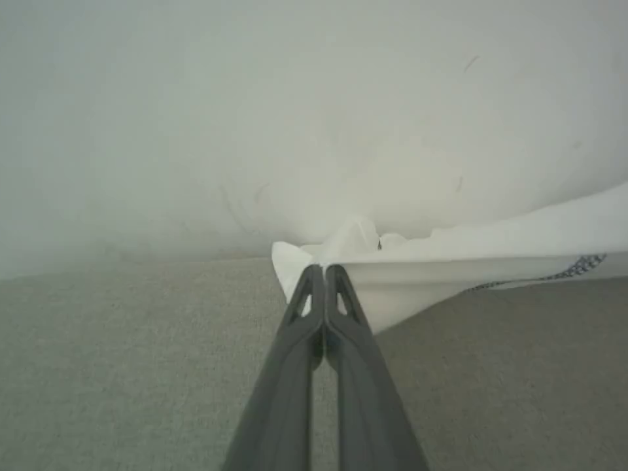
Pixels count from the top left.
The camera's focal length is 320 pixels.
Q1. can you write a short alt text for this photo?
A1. a dark two-fingered gripper reaches down in front of a pale, scuffed wall.

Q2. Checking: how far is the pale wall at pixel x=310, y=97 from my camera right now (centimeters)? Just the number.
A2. 30.0

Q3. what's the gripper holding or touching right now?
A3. a piece of white fabric

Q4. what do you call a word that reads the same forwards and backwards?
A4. it's called a palindrome, like 'level'.

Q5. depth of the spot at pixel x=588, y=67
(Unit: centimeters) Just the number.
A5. 26.8

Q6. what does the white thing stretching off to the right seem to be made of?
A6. it looks like thin, soft cloth.

